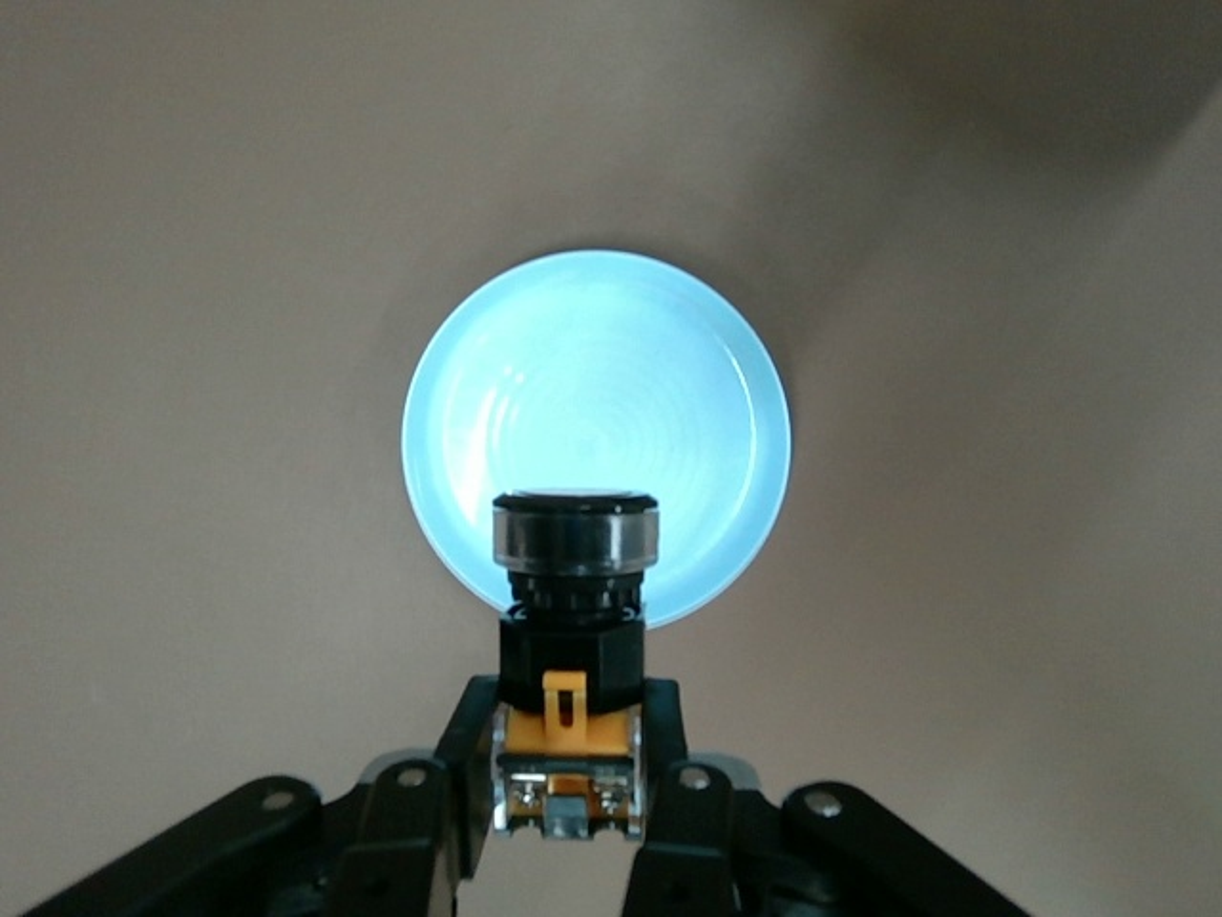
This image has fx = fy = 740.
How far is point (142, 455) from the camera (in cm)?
37.1
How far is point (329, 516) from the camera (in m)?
0.378
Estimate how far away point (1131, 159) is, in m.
0.343
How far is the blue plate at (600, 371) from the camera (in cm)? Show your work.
Real size ≈ 18.5 cm
Opposite edges: (404, 412), (789, 456)
Size in the image = √((789 - 404)² + (456 - 412)²) = 388 px
Depth = focal length × real size / size in the image = 740 × 18.5 / 388 = 35.3 cm
